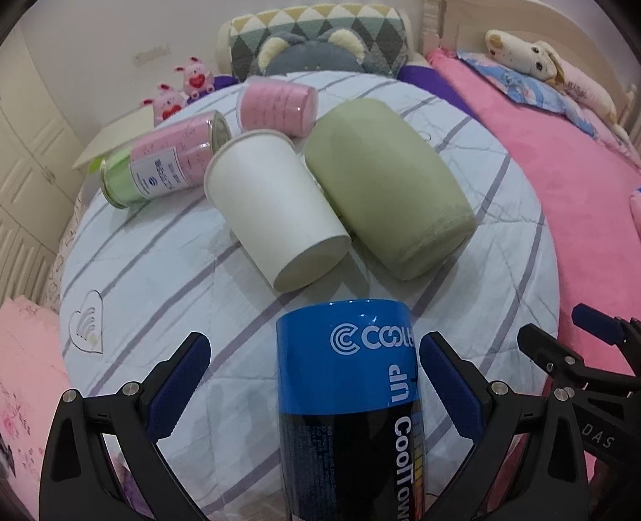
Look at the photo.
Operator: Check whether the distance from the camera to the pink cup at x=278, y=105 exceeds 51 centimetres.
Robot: no
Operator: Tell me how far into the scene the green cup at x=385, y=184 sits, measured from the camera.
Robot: 12.4 centimetres
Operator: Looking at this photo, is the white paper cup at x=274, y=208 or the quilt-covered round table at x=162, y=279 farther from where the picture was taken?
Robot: the quilt-covered round table
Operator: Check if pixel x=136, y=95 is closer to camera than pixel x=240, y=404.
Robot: no
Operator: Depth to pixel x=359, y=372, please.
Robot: 8.2 centimetres
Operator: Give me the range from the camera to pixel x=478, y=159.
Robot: 20.9 centimetres
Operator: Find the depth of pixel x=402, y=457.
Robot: 6.9 centimetres
